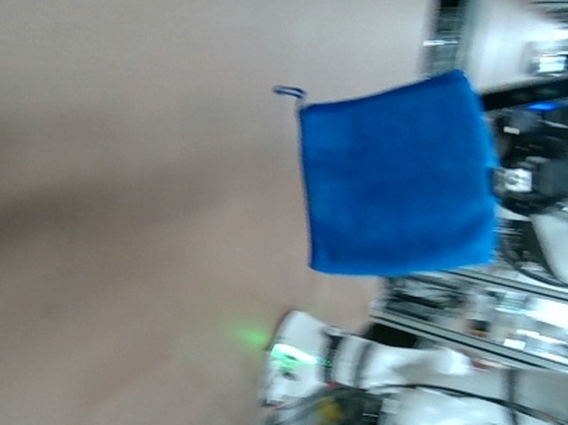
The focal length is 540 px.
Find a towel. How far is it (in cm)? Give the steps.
Pixel: (398, 162)
Edge pixels: (305, 183), (494, 167)
Span in the image = √((494 − 305)² + (183 − 167)²) = 190 px
Physical span ≈ 15.3 cm
Distance from the camera = focal length × physical span / span in the image = 540 × 15.3 / 190 = 43.5 cm
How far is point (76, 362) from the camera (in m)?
0.71
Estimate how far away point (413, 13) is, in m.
1.43
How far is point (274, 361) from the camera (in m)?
1.24
